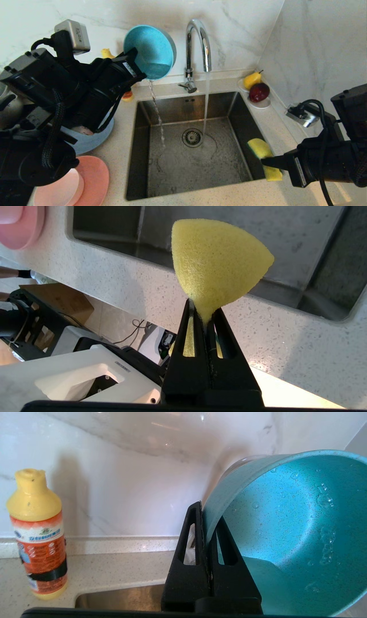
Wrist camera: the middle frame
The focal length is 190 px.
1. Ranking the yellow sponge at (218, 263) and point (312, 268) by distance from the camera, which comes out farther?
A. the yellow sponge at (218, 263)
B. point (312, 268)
B
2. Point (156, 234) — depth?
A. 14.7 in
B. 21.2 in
B
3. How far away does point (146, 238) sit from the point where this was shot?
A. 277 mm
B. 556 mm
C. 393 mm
B
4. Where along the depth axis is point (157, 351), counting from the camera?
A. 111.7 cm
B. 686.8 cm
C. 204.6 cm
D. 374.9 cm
A
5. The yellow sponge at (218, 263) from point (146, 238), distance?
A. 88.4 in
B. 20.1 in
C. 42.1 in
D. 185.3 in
B
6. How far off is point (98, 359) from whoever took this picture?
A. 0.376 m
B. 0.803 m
A
